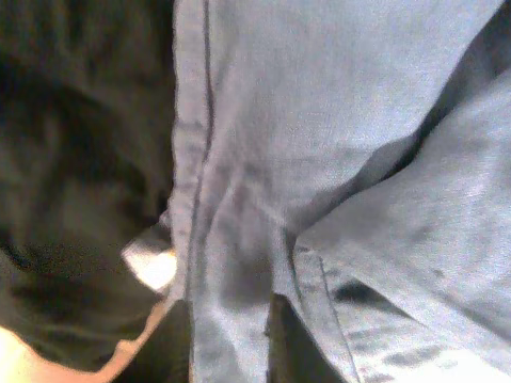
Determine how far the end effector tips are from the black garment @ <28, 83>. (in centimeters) 11.3 cm
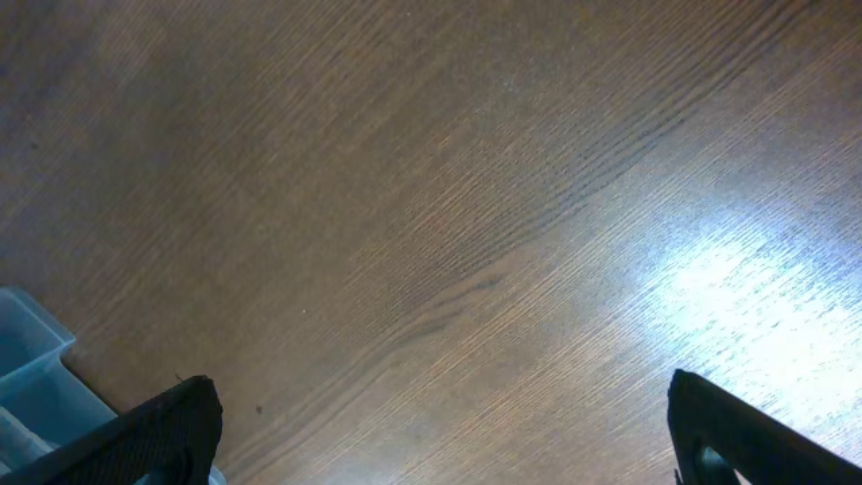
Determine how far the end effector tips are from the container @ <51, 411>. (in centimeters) 39.0 cm
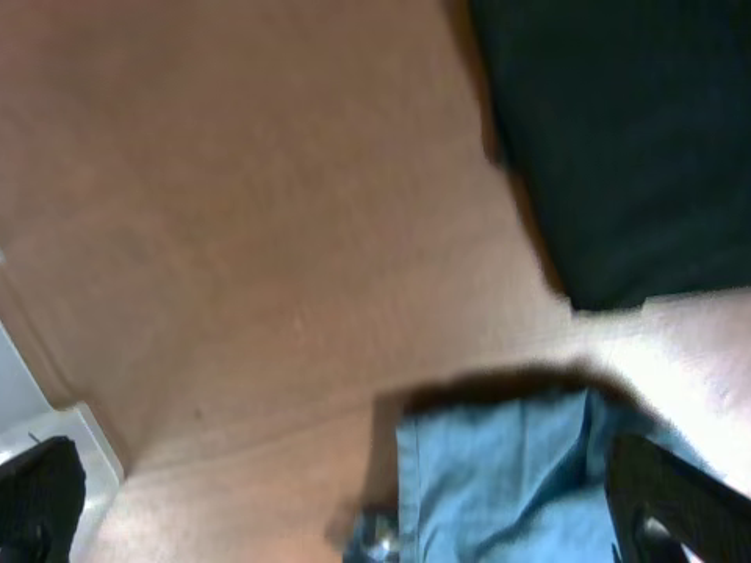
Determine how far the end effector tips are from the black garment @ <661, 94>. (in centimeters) 23.5 cm
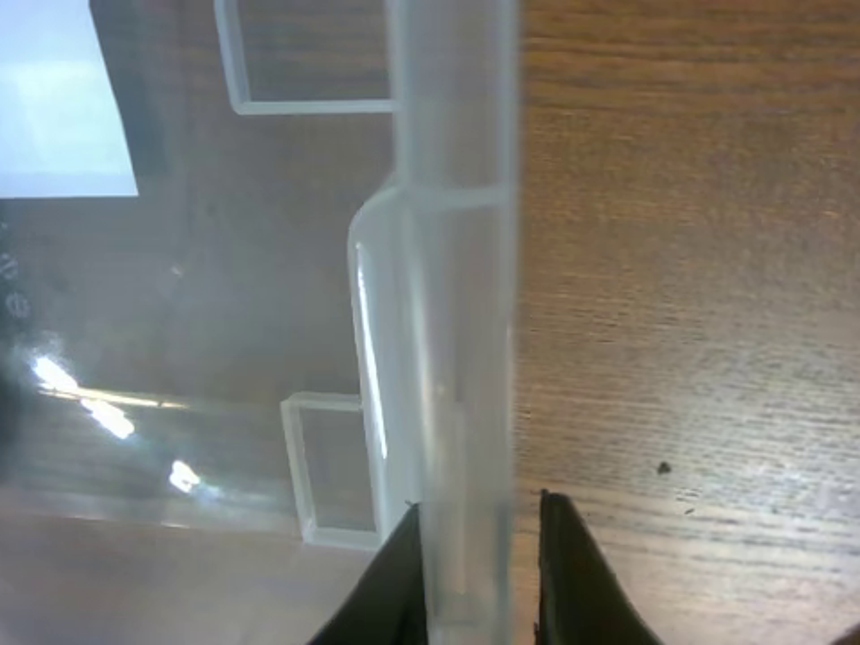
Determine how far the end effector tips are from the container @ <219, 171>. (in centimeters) 15.6 cm
